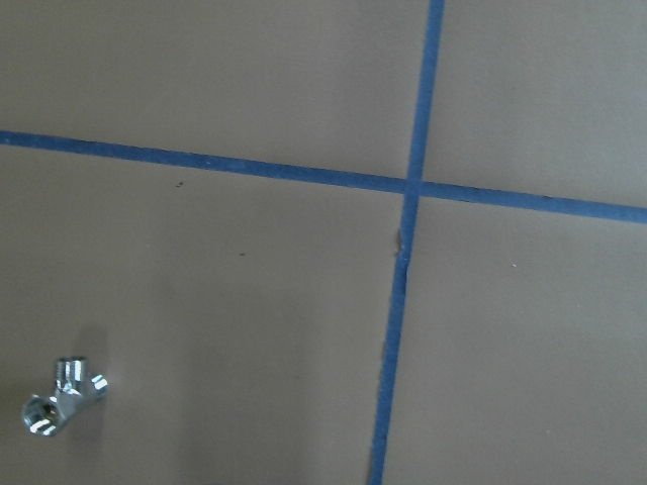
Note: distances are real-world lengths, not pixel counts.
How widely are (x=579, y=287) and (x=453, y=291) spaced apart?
0.274 ft

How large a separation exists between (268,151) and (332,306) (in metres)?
0.116

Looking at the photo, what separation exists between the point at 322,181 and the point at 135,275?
148mm

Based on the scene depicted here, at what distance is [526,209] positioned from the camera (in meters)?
0.314

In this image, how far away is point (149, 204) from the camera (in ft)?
1.080

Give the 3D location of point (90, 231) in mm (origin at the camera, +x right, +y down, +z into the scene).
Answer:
(-166, -6, 332)

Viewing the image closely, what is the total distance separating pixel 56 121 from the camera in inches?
13.08

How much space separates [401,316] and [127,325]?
193mm

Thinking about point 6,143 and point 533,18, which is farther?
point 6,143

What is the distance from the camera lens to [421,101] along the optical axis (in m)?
0.317

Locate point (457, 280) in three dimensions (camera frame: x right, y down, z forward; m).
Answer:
(0.090, 0.027, 0.317)

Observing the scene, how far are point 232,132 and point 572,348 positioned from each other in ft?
0.900

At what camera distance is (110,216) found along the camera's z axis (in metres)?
0.331

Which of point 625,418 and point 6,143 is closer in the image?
point 625,418

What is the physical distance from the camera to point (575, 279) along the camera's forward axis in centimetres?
31.3

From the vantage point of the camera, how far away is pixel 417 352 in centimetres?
32.0

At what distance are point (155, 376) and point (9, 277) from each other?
0.128 metres

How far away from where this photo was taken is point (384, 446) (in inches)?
12.66

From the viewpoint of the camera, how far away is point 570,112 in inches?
12.26

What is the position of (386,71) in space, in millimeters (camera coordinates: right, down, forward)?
(42, -116, 318)
